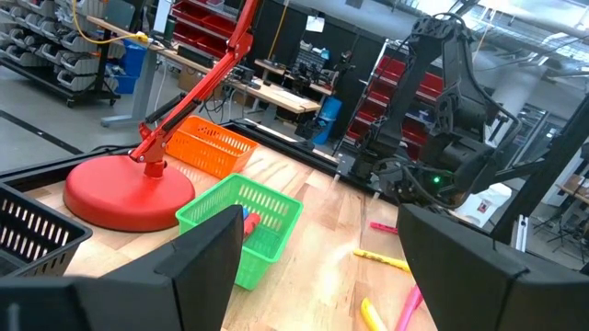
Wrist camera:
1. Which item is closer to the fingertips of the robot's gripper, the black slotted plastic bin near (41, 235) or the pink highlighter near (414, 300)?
black slotted plastic bin
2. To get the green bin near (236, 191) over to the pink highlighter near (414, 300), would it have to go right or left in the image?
right
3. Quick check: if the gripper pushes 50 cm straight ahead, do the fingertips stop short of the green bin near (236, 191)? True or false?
False.
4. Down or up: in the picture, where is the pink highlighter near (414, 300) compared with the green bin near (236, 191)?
down
